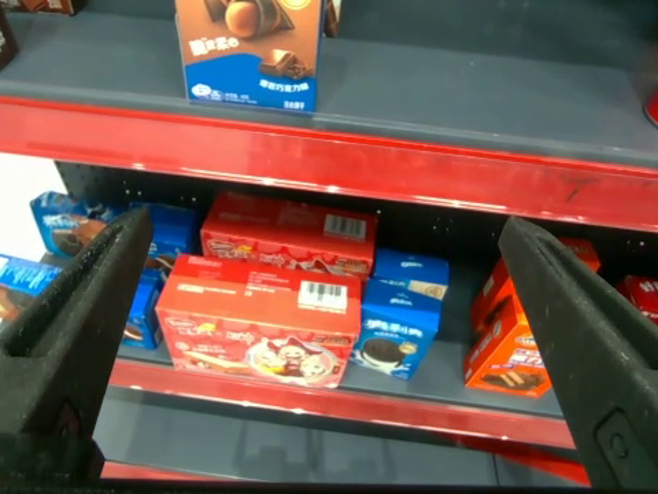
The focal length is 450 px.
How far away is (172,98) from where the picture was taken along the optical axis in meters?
0.303

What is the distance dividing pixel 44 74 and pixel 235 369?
1.332 ft

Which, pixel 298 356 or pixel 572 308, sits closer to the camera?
pixel 572 308

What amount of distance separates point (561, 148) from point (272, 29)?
20.3cm

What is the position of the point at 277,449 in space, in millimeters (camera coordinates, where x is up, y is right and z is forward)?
(-399, -102, 872)

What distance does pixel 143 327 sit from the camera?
0.584m

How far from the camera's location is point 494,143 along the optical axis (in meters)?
0.307

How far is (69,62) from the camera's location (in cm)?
32.8

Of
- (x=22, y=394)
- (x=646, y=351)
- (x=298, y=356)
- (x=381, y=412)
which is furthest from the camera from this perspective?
(x=381, y=412)

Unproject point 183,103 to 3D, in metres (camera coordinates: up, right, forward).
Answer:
(0.099, -0.101, 0.302)

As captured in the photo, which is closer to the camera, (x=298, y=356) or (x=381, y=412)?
(x=298, y=356)

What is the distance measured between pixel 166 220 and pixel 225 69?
39.8cm

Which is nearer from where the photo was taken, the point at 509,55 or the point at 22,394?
the point at 22,394

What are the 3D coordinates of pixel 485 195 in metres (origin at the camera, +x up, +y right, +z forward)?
(0.035, 0.107, 0.320)

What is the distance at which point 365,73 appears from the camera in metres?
0.354

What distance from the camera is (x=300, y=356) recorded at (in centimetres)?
54.5

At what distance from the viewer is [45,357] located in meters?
0.073

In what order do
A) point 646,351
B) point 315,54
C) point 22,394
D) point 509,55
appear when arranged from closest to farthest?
point 22,394 < point 646,351 < point 315,54 < point 509,55

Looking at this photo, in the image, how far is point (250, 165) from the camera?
0.311 meters

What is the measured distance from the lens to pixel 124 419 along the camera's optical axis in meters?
0.862

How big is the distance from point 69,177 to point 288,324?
48.4 cm

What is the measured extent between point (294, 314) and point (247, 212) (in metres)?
0.170

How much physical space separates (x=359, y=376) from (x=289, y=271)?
19.1 centimetres
